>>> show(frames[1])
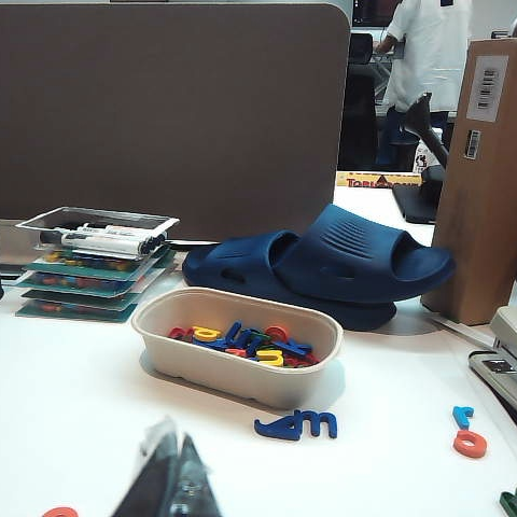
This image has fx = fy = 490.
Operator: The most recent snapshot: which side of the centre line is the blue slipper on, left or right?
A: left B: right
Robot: B
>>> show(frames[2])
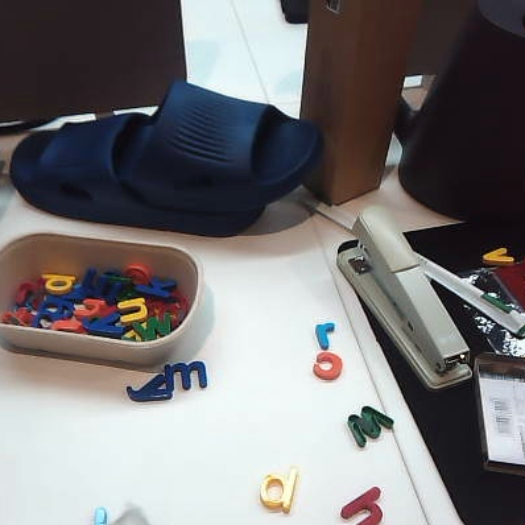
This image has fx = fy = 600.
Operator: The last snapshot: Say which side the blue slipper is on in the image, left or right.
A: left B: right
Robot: A
